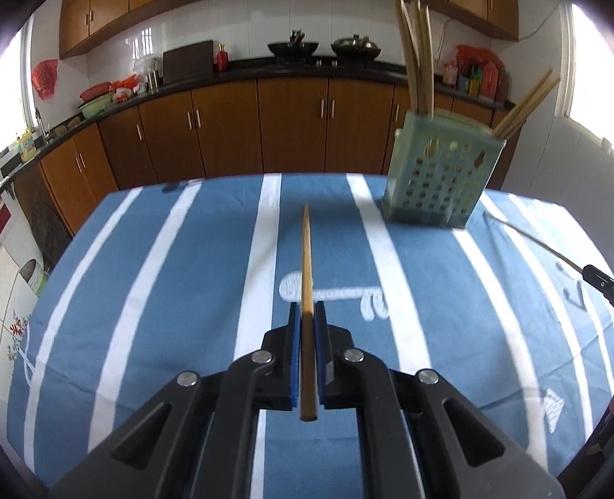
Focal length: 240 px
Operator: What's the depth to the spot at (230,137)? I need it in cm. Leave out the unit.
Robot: 122
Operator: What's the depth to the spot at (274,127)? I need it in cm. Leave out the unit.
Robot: 120
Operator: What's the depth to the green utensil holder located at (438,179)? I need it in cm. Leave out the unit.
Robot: 24
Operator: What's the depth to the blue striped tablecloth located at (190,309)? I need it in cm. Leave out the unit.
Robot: 20
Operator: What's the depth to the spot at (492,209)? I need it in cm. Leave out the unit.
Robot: 33
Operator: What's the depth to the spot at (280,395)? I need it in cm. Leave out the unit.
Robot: 6
